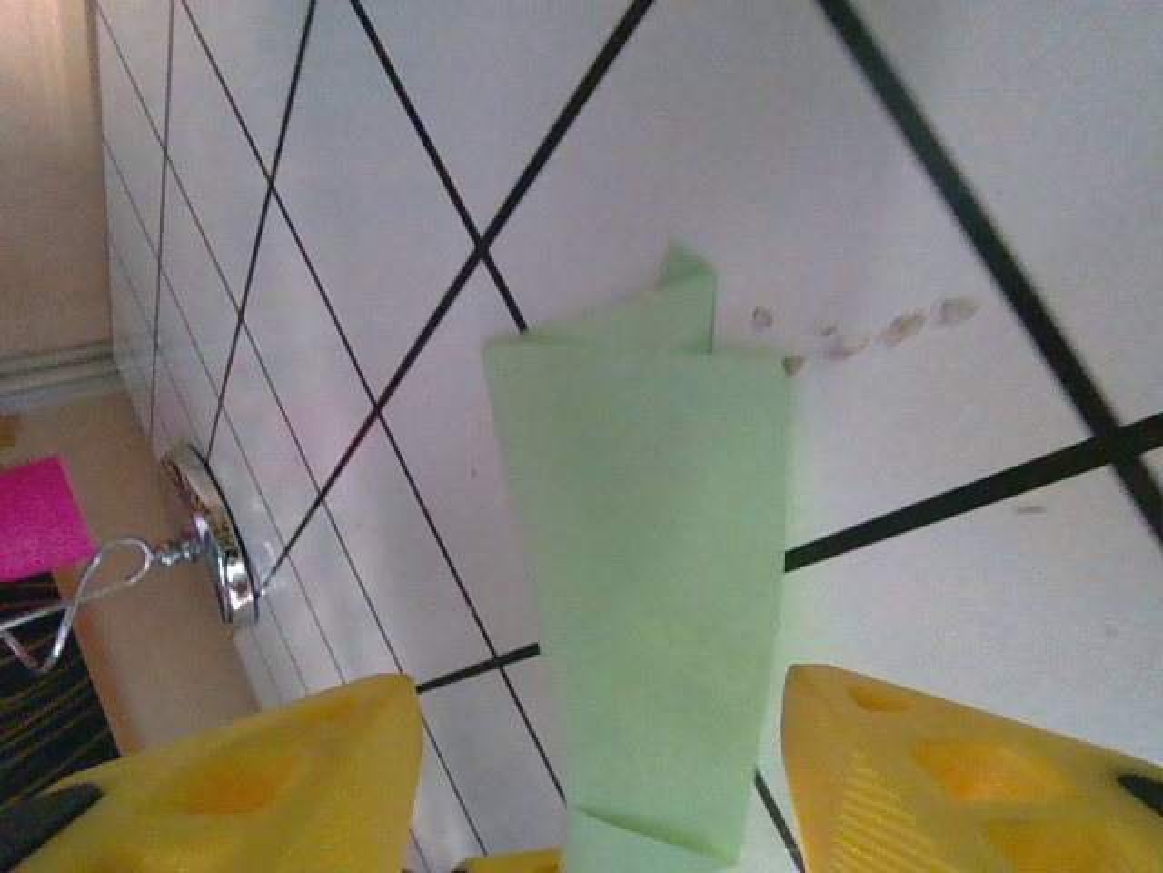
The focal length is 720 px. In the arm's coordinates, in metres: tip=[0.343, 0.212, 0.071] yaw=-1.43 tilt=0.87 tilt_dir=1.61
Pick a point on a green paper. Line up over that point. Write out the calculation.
Green paper: pixel (640, 437)
Spot straight below the gripper: (846, 552)
Offset right in the picture: about -0.049 m
Offset up in the picture: about 0.009 m
Picture right, in the arm's axes = (cos(yaw), sin(yaw)) = (cos(-1.43), sin(-1.43)) = (0.140, -0.990)
Picture up, in the arm's axes = (-sin(yaw), cos(yaw)) = (0.990, 0.140)
Move = offset right * picture right + offset up * picture up = -0.049 * (0.140, -0.990) + 0.009 * (0.990, 0.140) = (0.002, 0.050) m
Target = tip + move = (0.343, 0.212) + (0.002, 0.050) = (0.345, 0.262) m
Length of the move = sqrt(0.002^2 + 0.050^2) = 0.050 m
Lined up before moving (within 0.02 m)? 0.050 >= 0.02, so no
